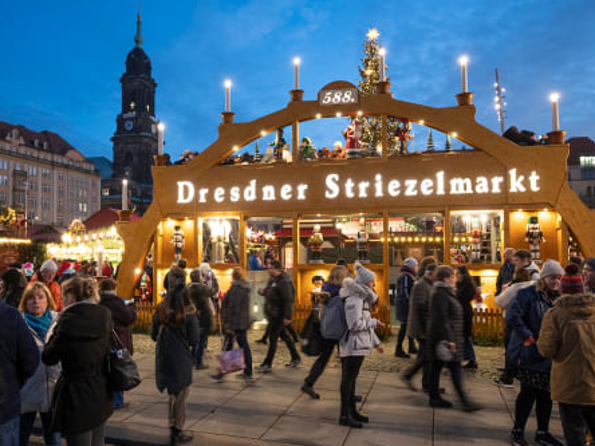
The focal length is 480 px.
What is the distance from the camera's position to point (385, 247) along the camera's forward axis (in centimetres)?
1105

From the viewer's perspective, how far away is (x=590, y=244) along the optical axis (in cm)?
1027

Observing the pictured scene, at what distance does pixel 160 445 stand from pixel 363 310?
2761 millimetres

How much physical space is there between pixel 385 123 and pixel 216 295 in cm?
542

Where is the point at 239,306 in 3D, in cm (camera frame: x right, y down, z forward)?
(-98, 139, 792)

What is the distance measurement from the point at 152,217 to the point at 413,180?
6.70 metres

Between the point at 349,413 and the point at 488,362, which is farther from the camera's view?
the point at 488,362

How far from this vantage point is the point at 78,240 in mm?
20167

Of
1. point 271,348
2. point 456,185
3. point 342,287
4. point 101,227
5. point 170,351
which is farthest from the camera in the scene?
point 101,227

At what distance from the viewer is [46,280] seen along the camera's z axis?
24.7 ft

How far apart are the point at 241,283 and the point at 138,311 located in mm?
4749

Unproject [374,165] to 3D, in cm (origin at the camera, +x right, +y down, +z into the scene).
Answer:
(182, -137, 1138)

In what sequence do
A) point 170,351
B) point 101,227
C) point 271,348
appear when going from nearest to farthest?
point 170,351
point 271,348
point 101,227

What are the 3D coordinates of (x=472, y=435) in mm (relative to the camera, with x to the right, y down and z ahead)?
(1938, 2367, 5356)

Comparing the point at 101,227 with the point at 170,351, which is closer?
the point at 170,351

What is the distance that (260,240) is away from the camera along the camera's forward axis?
15689mm

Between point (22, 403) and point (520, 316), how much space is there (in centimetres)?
496

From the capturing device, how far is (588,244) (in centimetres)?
1027

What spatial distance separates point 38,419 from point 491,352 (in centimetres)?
793

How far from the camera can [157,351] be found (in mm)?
5366

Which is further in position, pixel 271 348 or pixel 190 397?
pixel 271 348

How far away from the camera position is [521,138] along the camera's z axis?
433 inches

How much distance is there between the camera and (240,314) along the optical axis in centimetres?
790
